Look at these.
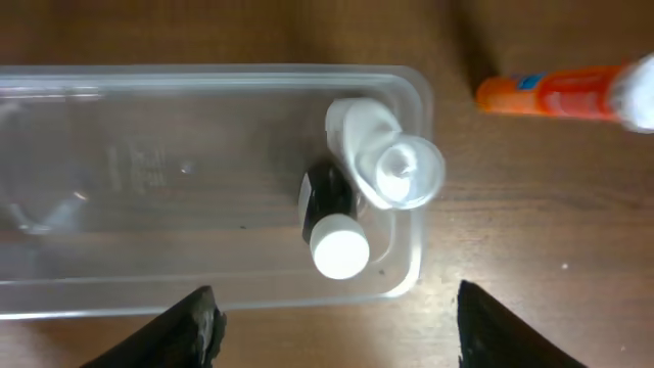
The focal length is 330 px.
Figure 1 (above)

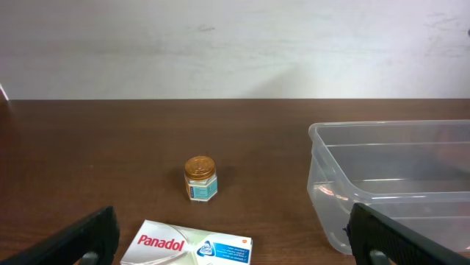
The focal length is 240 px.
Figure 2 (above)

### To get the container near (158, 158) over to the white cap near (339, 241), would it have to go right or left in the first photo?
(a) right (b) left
(a) right

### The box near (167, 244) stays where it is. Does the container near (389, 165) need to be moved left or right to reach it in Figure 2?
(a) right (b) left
(b) left

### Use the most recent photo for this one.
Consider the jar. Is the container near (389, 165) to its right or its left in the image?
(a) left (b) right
(b) right

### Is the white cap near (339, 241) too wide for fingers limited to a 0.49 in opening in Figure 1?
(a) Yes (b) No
(a) Yes

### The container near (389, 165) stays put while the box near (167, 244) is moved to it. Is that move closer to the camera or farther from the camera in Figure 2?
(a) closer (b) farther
(b) farther

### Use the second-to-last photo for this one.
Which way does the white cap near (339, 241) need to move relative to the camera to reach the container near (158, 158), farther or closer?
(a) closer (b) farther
(b) farther

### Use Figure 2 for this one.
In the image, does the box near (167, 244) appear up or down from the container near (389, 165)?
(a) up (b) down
(b) down

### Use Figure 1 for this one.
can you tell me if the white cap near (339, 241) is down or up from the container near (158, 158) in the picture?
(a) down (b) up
(a) down

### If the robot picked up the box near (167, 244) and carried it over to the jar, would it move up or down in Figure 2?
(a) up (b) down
(a) up

